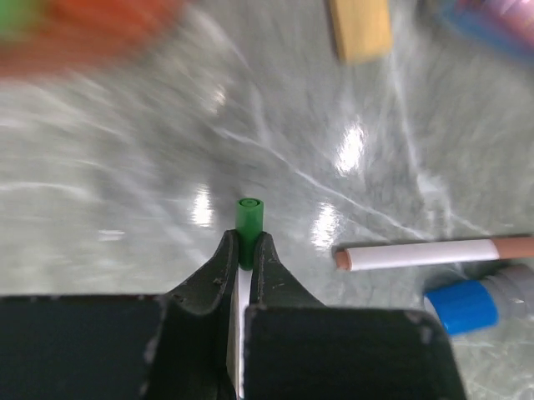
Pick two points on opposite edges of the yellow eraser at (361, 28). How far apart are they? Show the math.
True size ≈ 2.3 cm
Edge pixels: (335, 32), (389, 25)
Size in the image = √((389 - 335)² + (32 - 25)²) = 54 px
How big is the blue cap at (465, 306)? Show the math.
True size ≈ 3.2 cm
Edge pixels: (437, 313), (492, 300)
Size in the image = √((492 - 437)² + (313 - 300)²) = 57 px
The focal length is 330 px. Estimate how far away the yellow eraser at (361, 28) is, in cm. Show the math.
Depth = focal length × true size / size in the image = 330 × 2.3 / 54 = 14.1 cm
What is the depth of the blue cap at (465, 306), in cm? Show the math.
Depth = focal length × true size / size in the image = 330 × 3.2 / 57 = 18.5 cm
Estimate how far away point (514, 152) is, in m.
0.178
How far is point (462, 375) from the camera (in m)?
0.238
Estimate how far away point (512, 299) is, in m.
0.182
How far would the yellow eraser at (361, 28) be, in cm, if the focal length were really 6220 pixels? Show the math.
Depth = focal length × true size / size in the image = 6220 × 2.3 / 54 = 264.9 cm
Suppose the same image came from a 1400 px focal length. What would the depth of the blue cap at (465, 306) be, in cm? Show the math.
Depth = focal length × true size / size in the image = 1400 × 3.2 / 57 = 78.6 cm
